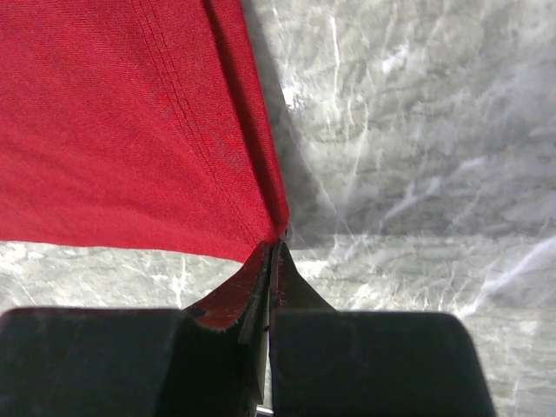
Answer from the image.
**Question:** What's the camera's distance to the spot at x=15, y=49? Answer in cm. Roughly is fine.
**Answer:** Roughly 13 centimeters

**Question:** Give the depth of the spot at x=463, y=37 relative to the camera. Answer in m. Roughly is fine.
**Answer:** Roughly 0.09 meters

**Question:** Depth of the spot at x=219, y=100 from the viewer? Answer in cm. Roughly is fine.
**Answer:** Roughly 12 centimeters

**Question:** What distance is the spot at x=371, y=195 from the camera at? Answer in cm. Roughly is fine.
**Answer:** Roughly 14 centimeters

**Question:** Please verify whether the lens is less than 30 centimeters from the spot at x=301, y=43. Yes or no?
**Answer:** Yes

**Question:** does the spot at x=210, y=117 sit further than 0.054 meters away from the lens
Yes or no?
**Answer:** Yes

